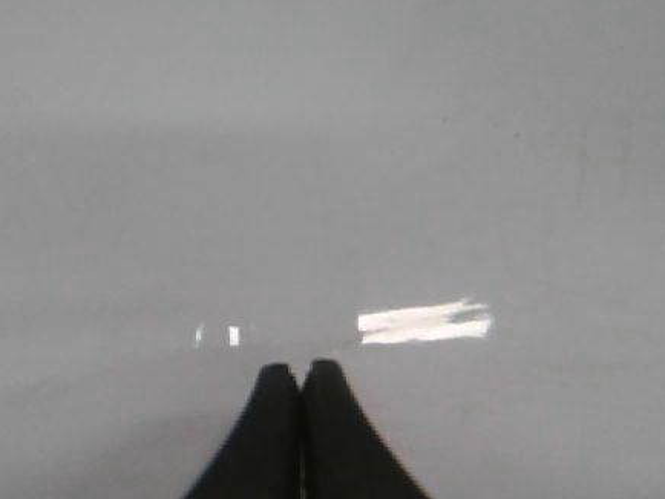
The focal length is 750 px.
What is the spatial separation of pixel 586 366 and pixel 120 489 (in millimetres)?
95

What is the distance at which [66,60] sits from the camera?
15.0cm

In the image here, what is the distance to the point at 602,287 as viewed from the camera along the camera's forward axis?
0.505 feet

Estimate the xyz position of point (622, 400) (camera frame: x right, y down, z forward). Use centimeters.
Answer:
(5.7, 3.0, 15.4)

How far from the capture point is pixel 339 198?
0.499 feet

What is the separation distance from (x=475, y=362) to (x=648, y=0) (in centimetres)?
8.2

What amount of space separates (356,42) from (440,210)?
3.9cm

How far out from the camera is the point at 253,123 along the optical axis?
0.152 meters

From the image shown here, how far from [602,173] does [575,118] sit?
12 millimetres

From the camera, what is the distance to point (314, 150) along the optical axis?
0.152 m

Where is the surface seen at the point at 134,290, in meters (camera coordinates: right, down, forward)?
(-0.040, 0.008, 0.150)

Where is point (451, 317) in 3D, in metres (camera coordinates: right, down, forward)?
(0.024, 0.014, 0.153)

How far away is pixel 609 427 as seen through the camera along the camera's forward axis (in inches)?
6.05

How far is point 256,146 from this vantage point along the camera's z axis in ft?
0.497

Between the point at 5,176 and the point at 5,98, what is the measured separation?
0.053 feet

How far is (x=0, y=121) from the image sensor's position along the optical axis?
0.150m

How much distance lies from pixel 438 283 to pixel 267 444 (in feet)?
0.237

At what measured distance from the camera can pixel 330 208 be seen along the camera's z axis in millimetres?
152
